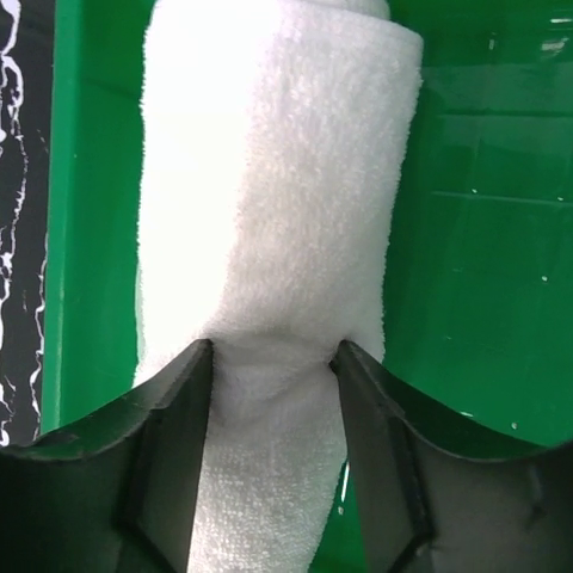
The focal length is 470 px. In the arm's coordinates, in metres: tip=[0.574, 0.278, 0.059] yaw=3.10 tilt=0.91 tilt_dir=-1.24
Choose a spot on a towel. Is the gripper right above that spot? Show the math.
Towel: pixel (278, 102)
Where the gripper would land: (273, 352)
Error right in the image: about 0.013 m
Error up in the image: about 0.069 m
Image right, in the arm's axes = (cos(yaw), sin(yaw)) = (cos(3.10), sin(3.10)) = (-0.999, 0.042)
Image up, in the arm's axes = (-sin(yaw), cos(yaw)) = (-0.042, -0.999)
Move = error right * image right + error up * image up = 0.013 * (-0.999, 0.042) + 0.069 * (-0.042, -0.999) = (-0.016, -0.068) m
Goal = tip + move = (0.574, 0.278) + (-0.016, -0.068) = (0.558, 0.210) m
Distance to move = sqrt((-0.016)^2 + (-0.068)^2) = 0.070 m
Lined up (within 0.02 m)? 0.070 >= 0.02, so no
